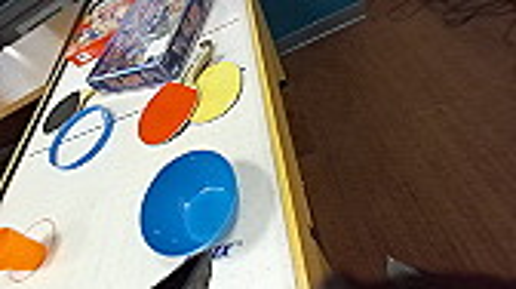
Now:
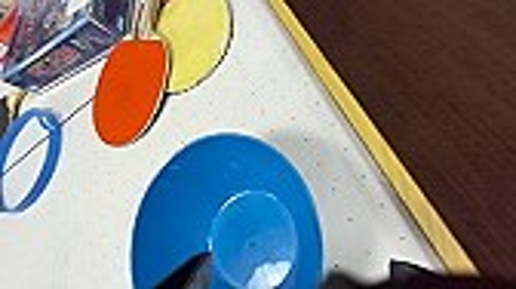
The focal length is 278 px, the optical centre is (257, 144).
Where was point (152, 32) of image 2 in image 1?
[192, 82]
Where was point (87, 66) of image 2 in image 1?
[145, 89]
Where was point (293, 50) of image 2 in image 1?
[265, 118]
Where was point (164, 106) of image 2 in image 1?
[185, 128]
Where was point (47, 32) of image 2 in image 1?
[127, 62]
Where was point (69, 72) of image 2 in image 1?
[132, 89]
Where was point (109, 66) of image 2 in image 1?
[159, 94]
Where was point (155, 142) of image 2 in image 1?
[172, 149]
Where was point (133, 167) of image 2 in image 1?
[154, 160]
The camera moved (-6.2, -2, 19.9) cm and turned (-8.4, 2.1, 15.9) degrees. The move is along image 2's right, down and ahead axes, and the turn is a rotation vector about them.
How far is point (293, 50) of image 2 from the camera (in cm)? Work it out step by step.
Match in image 1: (265, 118)
Lens distortion: small
Without the rotation = (265, 118) rotated by (8.4, -2.1, -15.9) degrees = (242, 77)
Shift in x = 242 − 293 = -51 px
Pixels from centre = 242 − 257 = -15 px
Depth = (focal length × move right − pixels from centre × move ahead) ÷ shift = (278 × (-6.2) − (-15) × 19.9) ÷ (-51) = (-1723.6 − (-298.5)) ÷ (-51) = -1425.1 ÷ (-51) = 27.9 cm
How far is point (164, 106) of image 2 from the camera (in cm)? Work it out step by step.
Match in image 1: (185, 128)
Lens distortion: small
Without the rotation = (185, 128) rotated by (8.4, -2.1, -15.9) degrees = (166, 109)
Shift in y = 109 − 106 = 3 px, too small to triangulate
Estimated depth ≈ 35.6 cm
